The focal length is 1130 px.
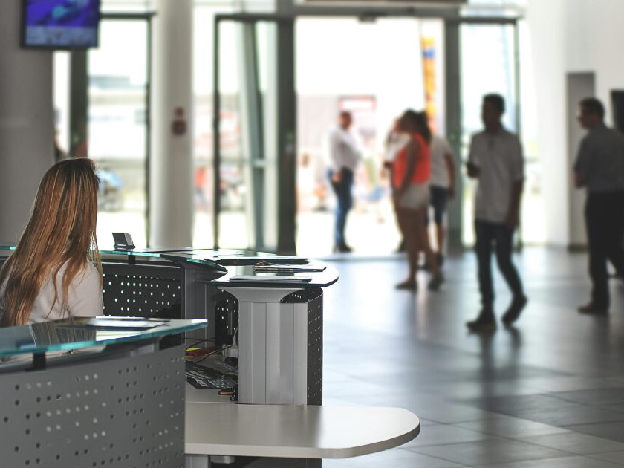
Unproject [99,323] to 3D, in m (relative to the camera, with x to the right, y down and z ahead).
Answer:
(-0.55, 0.23, 2.92)

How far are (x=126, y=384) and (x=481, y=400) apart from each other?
359cm

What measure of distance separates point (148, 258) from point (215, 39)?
10161mm

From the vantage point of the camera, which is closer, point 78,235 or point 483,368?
point 78,235

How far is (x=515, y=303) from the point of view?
9.06 meters

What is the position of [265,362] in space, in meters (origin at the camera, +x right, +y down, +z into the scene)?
(-0.15, 0.42, 3.69)

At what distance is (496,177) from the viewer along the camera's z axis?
8.80 m

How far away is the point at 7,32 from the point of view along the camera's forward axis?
7.41m

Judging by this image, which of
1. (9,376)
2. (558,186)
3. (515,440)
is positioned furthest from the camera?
(558,186)

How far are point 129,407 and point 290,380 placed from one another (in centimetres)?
92

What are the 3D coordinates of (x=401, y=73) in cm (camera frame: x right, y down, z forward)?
(133, -240, 1696)

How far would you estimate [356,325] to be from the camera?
8997 mm

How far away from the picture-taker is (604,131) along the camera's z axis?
928 centimetres

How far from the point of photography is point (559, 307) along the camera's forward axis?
9.97m

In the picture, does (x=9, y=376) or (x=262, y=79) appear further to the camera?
(x=262, y=79)

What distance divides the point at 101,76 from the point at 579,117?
7501 mm

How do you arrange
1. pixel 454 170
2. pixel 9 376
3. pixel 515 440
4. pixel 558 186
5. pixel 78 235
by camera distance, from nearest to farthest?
pixel 9 376
pixel 78 235
pixel 515 440
pixel 454 170
pixel 558 186

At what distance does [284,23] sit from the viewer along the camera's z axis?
1524 centimetres

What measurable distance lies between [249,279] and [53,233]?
0.64 metres

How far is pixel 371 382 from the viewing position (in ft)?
21.7

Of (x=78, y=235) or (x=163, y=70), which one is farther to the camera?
(x=163, y=70)

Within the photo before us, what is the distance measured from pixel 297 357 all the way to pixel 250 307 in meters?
0.22

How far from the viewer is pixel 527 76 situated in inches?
648
